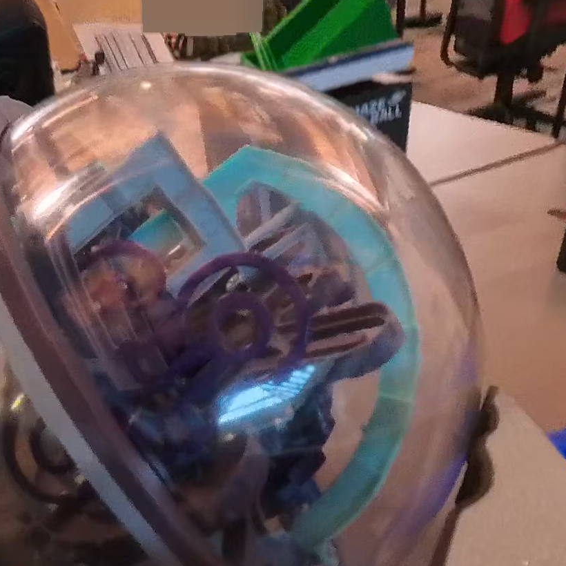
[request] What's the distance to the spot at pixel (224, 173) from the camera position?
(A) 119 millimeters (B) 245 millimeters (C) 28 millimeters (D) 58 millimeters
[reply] A
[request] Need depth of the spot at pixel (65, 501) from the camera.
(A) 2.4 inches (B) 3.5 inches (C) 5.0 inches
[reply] B
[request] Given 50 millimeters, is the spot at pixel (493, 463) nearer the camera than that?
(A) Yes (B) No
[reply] B
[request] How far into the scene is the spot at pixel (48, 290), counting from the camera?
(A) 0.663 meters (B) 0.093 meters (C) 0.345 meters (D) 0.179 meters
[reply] B
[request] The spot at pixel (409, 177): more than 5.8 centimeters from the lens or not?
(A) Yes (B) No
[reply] A
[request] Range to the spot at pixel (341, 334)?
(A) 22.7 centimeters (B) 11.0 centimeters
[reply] B
